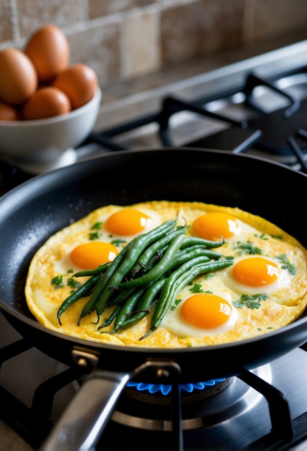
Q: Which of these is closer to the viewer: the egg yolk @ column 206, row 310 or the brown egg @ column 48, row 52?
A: The egg yolk
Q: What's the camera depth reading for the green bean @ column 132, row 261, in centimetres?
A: 60.6 centimetres
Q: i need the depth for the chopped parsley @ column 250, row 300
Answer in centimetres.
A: 60.6 centimetres
